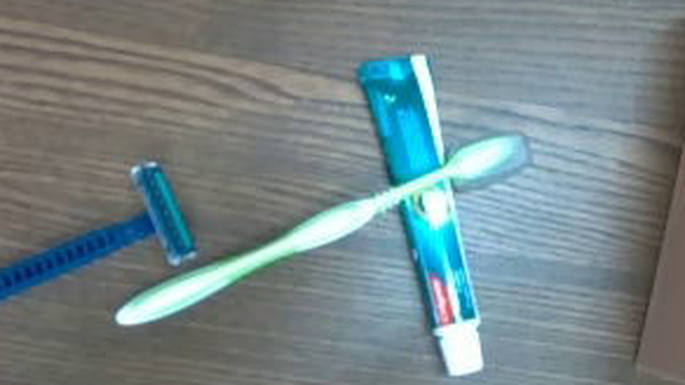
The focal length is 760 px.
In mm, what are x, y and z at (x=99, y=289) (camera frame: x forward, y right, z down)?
(349, -101, 42)

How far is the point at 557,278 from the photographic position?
0.349m

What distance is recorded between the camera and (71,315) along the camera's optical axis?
34.8cm

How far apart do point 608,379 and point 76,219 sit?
250 millimetres

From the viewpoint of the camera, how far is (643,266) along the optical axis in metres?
0.349

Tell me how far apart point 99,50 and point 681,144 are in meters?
0.273

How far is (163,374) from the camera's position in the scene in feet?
1.133

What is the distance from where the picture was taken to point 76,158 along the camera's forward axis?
35.5 centimetres

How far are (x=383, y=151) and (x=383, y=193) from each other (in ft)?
0.087

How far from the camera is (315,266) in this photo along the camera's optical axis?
350mm

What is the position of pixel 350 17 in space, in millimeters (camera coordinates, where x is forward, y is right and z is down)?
(362, 6, -81)

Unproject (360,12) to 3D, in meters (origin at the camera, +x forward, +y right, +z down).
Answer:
(0.362, 0.010, -0.083)

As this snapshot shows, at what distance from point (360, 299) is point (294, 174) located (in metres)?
0.063

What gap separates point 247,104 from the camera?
0.357 metres

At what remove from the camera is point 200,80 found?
1.175 ft

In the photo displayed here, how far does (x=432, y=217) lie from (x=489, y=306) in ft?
0.172

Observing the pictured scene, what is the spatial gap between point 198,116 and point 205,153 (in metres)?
0.017

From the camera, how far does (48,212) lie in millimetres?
353
